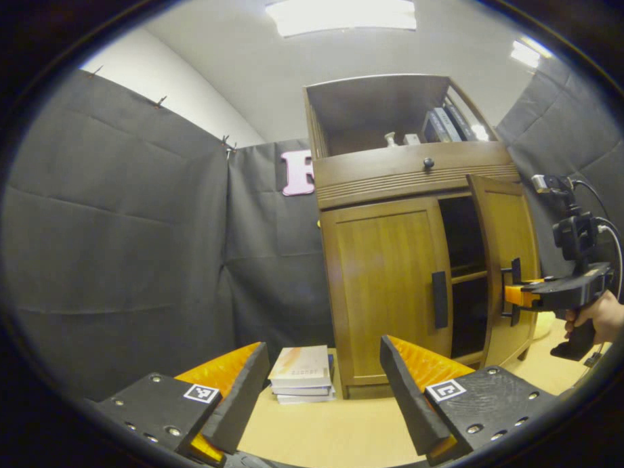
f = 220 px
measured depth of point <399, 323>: 18.3 inches
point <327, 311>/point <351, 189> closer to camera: point <351, 189>
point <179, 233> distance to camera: 34.2 inches
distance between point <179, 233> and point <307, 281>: 28.0 inches
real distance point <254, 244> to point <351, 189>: 31.2 inches
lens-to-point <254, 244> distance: 46.5 inches
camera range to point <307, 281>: 44.9 inches
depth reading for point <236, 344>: 38.0 inches
